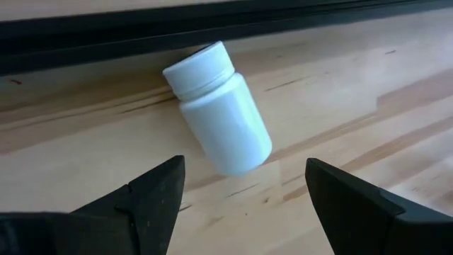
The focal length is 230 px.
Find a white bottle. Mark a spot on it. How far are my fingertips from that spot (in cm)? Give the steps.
Where the fingertips would meet: at (249, 170), depth ≈ 11.0 cm
White bottle: at (221, 113), depth ≈ 12.0 cm
Ahead = object depth - fingertip depth = 12.0 - 11.0 = 1.0 cm
Right of the fingertips ≈ -1.4 cm
Down from the fingertips ≈ -2.8 cm
Distance = √(ahead² + right² + down²) = √(1.0² + (-1.4)² + (-2.8)²) = 3.3 cm
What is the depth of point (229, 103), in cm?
12.0
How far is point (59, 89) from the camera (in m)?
0.119
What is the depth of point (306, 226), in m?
0.222
